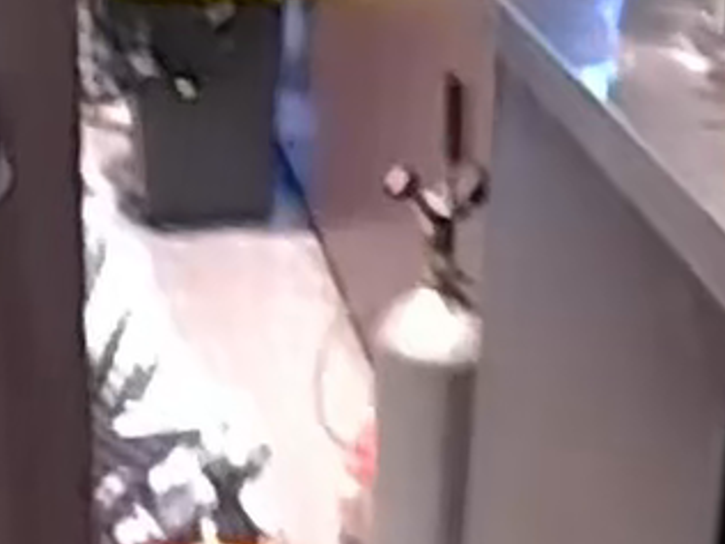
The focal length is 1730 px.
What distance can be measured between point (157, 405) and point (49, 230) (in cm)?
204.9

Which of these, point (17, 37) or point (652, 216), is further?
point (652, 216)

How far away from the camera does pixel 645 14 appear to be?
1.743 metres

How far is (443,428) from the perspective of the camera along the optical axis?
76.27 inches

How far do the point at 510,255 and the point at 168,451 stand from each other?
1.129m

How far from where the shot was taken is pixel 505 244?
5.634 feet

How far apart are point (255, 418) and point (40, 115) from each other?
2.070 meters

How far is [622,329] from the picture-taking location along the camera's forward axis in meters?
1.362

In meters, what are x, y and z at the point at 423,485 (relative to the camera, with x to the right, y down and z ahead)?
(0.070, 0.246, 2.005)

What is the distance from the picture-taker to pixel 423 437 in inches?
77.93

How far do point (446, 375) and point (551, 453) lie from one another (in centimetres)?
37.7

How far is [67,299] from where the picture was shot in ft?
1.172

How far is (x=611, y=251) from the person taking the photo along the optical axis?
1.369 m

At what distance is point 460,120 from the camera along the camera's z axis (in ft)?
7.259

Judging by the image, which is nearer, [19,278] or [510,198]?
[19,278]

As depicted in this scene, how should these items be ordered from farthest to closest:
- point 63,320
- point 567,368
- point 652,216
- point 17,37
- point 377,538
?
point 377,538 → point 567,368 → point 652,216 → point 63,320 → point 17,37

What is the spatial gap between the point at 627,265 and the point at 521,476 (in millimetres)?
412

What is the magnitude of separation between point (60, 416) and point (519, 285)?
1.354m

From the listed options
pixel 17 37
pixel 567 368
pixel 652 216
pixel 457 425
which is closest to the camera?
pixel 17 37

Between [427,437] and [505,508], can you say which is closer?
[505,508]

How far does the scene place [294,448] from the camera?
2.362 metres

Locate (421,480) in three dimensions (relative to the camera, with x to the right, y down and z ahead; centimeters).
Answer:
(6.8, 24.1, 200.5)

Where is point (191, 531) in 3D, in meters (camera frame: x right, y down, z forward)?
(-0.060, 0.091, 0.614)
